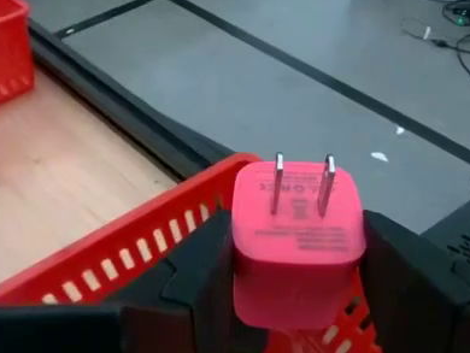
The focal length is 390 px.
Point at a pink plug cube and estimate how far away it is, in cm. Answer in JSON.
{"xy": [298, 227], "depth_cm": 9.3}
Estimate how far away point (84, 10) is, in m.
2.075
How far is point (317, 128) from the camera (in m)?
1.546
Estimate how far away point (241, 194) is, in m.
0.101
